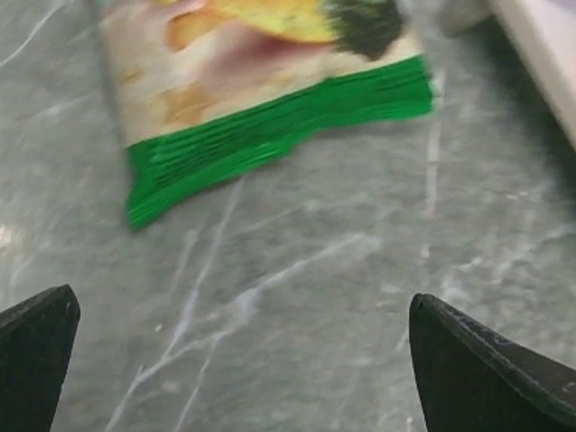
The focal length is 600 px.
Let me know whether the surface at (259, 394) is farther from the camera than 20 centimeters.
yes

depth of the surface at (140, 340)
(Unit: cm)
~28.0 centimeters

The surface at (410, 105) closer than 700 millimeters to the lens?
yes

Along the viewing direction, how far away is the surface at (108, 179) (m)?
~0.283 meters

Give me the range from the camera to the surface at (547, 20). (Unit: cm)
~34.2 centimeters

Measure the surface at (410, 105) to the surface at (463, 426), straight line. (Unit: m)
~0.248 meters

